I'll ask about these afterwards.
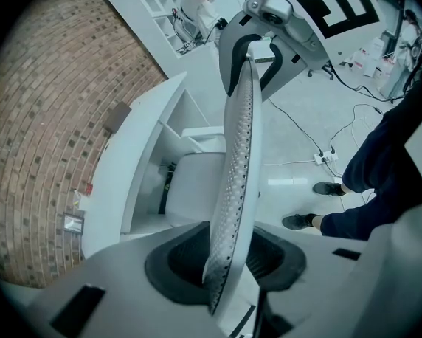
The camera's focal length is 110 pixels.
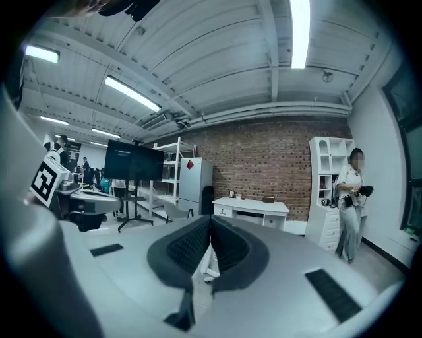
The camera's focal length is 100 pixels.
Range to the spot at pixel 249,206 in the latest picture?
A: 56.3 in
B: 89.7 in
A
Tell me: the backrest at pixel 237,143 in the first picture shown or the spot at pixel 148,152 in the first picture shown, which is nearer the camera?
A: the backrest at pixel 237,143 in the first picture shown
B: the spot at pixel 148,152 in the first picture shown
A
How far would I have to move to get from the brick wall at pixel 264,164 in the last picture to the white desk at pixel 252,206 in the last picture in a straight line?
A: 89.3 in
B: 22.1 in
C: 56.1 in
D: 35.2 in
D
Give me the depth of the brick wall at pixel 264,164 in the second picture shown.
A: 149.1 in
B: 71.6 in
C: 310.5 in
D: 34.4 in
B
